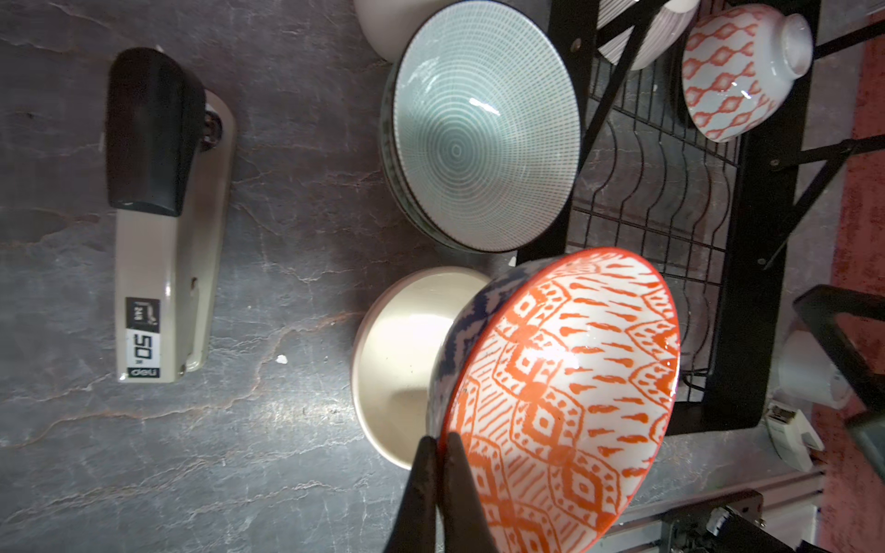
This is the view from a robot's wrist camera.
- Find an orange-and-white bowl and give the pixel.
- (737, 82)
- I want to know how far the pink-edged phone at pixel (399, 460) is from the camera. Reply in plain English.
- No pink-edged phone in view, so I can't say.
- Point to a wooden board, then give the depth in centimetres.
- I don't see a wooden board.
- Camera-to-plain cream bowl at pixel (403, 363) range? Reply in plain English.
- In this image, the depth of the plain cream bowl at pixel (403, 363) is roughly 23.9 centimetres.
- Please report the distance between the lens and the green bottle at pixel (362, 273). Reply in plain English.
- I can't tell, because I don't see any green bottle.
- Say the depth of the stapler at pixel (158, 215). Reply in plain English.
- The estimated depth of the stapler at pixel (158, 215) from the camera is 14.1 centimetres.
